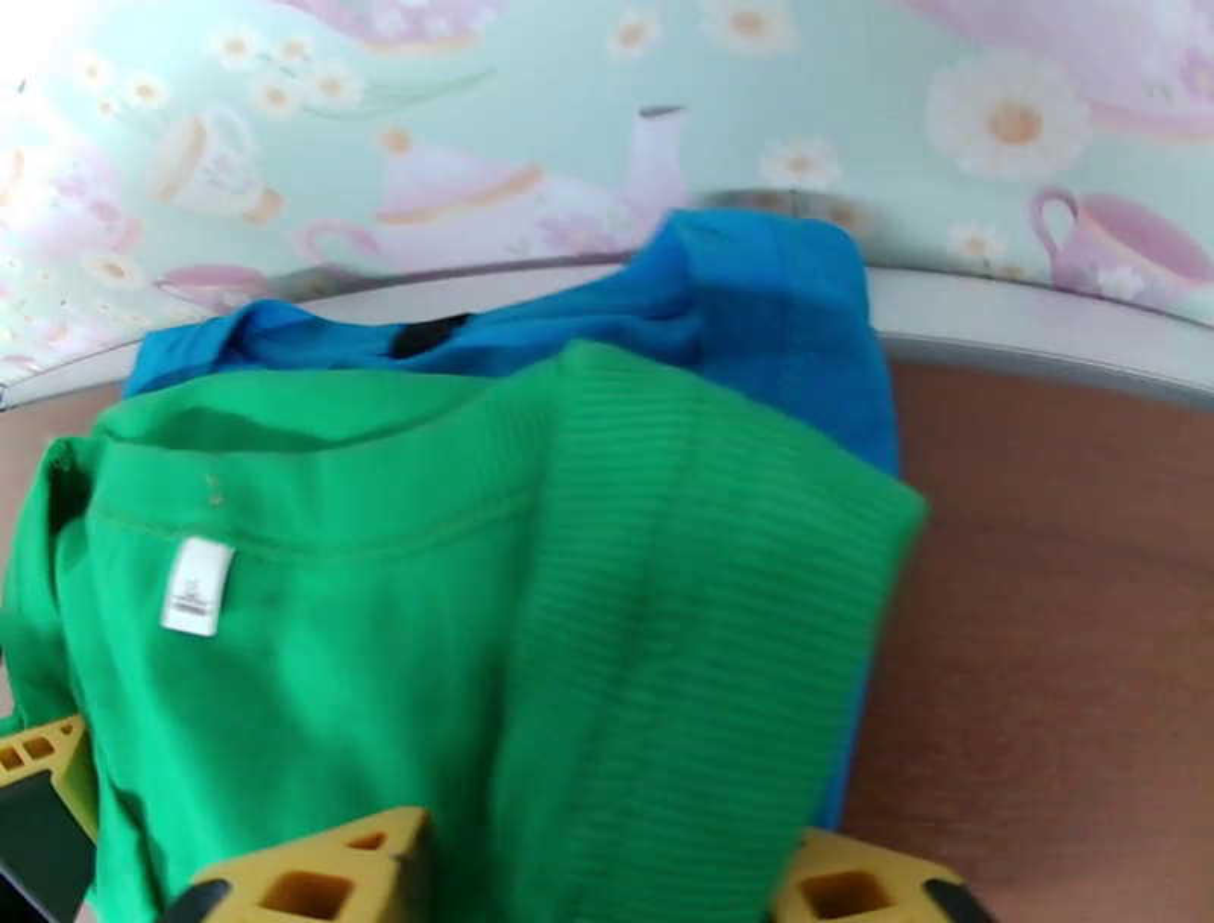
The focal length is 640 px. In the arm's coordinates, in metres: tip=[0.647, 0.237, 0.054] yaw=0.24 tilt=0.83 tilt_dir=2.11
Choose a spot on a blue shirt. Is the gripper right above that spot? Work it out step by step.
Blue shirt: at (759, 305)
Going straight down, the gripper lands at: (606, 820)
Gap right in the picture ≈ 0.030 m
Gap up in the picture ≈ 0.083 m
Picture right, in the arm's axes = (cos(yaw), sin(yaw)) = (cos(0.24), sin(0.24)) = (0.971, 0.238)
Picture up, in the arm's axes = (-sin(yaw), cos(yaw)) = (-0.238, 0.971)
Move = gap right × picture right + gap up × picture up = 0.030 × (0.971, 0.238) + 0.083 × (-0.238, 0.971) = (0.009, 0.088) m
Target = tip + move = (0.647, 0.237) + (0.009, 0.088) = (0.656, 0.325) m
Length of the move = √(0.009² + 0.088²) = 0.088 m
Lined up (within 0.02 m)? 0.088 ≥ 0.02, so no
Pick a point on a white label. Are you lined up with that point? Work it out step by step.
White label: at (198, 586)
Going straight down, the gripper lands at: (606, 820)
Gap right in the picture ≈ -0.072 m
Gap up in the picture ≈ 0.035 m
Picture right, in the arm's axes = (cos(yaw), sin(yaw)) = (cos(0.24), sin(0.24)) = (0.971, 0.238)
Picture up, in the arm's axes = (-sin(yaw), cos(yaw)) = (-0.238, 0.971)
Move = gap right × picture right + gap up × picture up = -0.072 × (0.971, 0.238) + 0.035 × (-0.238, 0.971) = (-0.078, 0.017) m
Target = tip + move = (0.647, 0.237) + (-0.078, 0.017) = (0.569, 0.254) m
Length of the move = √((-0.078)² + 0.017²) = 0.080 m
Lined up (within 0.02 m)? 0.080 ≥ 0.02, so no
